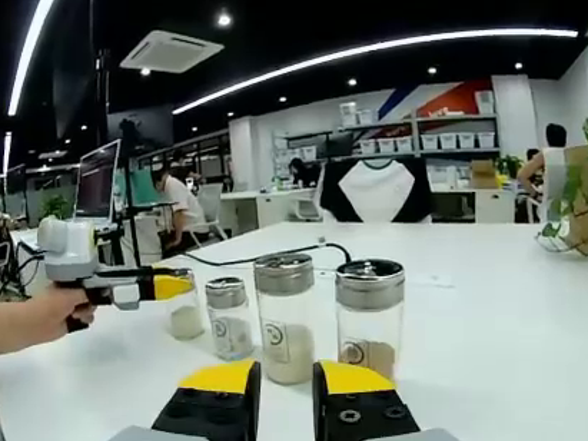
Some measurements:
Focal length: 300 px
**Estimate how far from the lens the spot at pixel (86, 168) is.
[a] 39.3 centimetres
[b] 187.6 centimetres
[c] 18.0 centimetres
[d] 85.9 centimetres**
d

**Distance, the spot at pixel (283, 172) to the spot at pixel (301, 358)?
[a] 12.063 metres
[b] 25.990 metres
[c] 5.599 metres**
c

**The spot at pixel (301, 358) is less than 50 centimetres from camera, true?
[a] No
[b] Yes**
b

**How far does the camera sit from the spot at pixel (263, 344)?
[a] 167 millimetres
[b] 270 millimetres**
b

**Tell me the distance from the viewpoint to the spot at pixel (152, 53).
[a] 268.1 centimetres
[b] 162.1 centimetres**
a

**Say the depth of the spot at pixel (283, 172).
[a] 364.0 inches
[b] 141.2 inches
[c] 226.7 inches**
c

